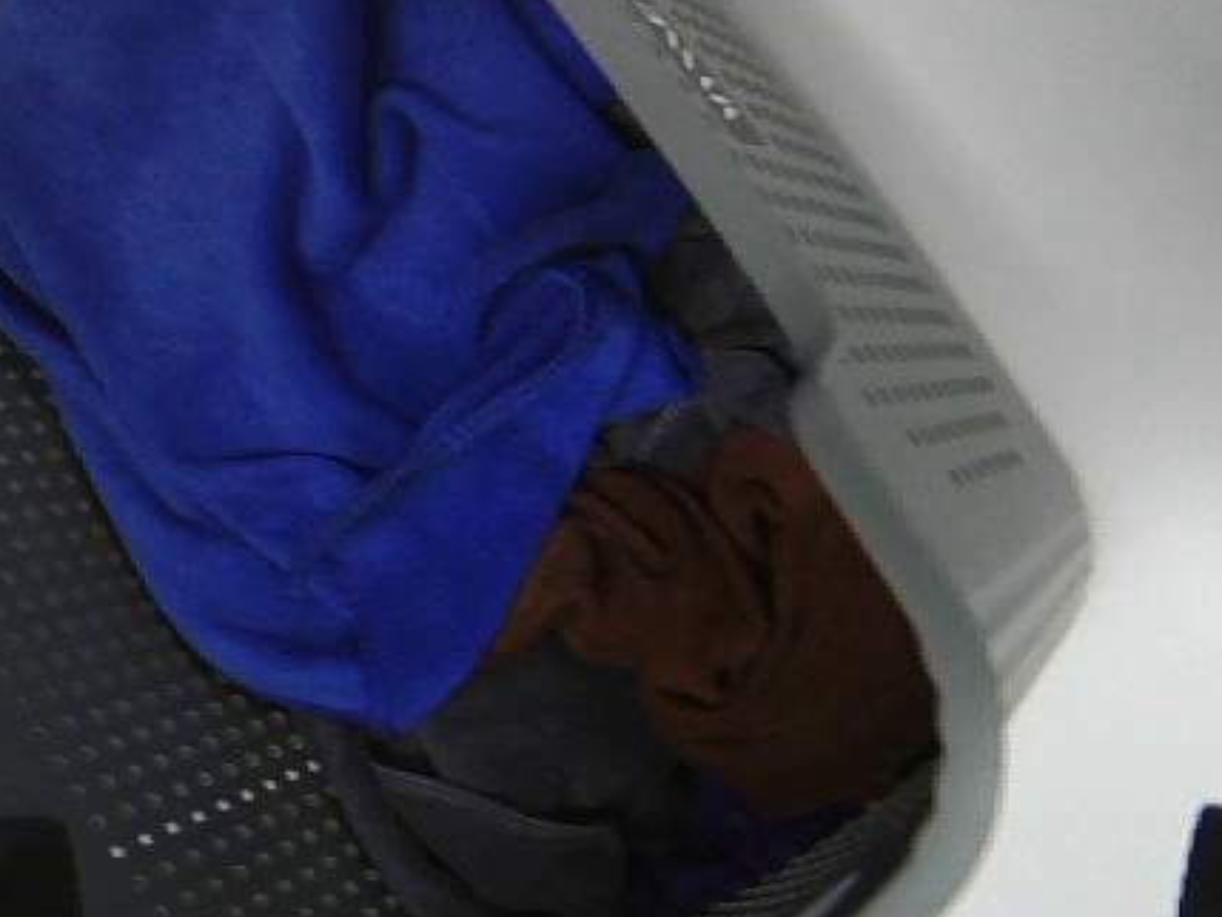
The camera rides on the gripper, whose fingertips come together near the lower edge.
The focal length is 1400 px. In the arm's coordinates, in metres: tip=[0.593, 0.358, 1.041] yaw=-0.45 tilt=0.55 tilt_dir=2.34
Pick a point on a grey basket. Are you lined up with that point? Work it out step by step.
Grey basket: at (947, 468)
Where the gripper would land: (979, 642)
Gap right in the image ≈ -0.027 m
Gap up in the image ≈ 0.018 m
Image right, in the arm's axes = (cos(yaw), sin(yaw)) = (cos(-0.45), sin(-0.45)) = (0.900, -0.435)
Image up, in the arm's axes = (-sin(yaw), cos(yaw)) = (0.435, 0.900)
Move = gap right * image right + gap up * image up = -0.027 * (0.900, -0.435) + 0.018 * (0.435, 0.900) = (-0.016, 0.028) m
Target = tip + move = (0.593, 0.358) + (-0.016, 0.028) = (0.577, 0.386) m
Distance to move = sqrt((-0.016)^2 + 0.028^2) = 0.032 m
Lined up (within 0.02 m)? 0.032 >= 0.02, so no
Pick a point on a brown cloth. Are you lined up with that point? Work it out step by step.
Brown cloth: at (722, 593)
Where the gripper would land: (979, 642)
Gap right in the image ≈ -0.110 m
Gap up in the image ≈ -0.032 m (as if seen from straight overhead; perspective puts the point's pixel above the landing spot)
Image right, in the arm's axes = (cos(yaw), sin(yaw)) = (cos(-0.45), sin(-0.45)) = (0.900, -0.435)
Image up, in the arm's axes = (-sin(yaw), cos(yaw)) = (0.435, 0.900)
Move = gap right * image right + gap up * image up = -0.110 * (0.900, -0.435) + (-0.032) * (0.435, 0.900) = (-0.113, 0.019) m
Target = tip + move = (0.593, 0.358) + (-0.113, 0.019) = (0.480, 0.377) m
Distance to move = sqrt((-0.113)^2 + 0.019^2) = 0.115 m
Lined up (within 0.02 m)? 0.115 >= 0.02, so no
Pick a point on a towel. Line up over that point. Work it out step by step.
Towel: at (289, 323)
Where the gripper would land: (979, 642)
Gap right in the image ≈ -0.237 m
Gap up in the image ≈ 0.041 m
Image right, in the arm's axes = (cos(yaw), sin(yaw)) = (cos(-0.45), sin(-0.45)) = (0.900, -0.435)
Image up, in the arm's axes = (-sin(yaw), cos(yaw)) = (0.435, 0.900)
Move = gap right * image right + gap up * image up = -0.237 * (0.900, -0.435) + 0.041 * (0.435, 0.900) = (-0.195, 0.140) m
Target = tip + move = (0.593, 0.358) + (-0.195, 0.140) = (0.398, 0.498) m
Distance to move = sqrt((-0.195)^2 + 0.140^2) = 0.240 m
Lined up to begin with (within 0.02 m)? 0.240 >= 0.02, so no
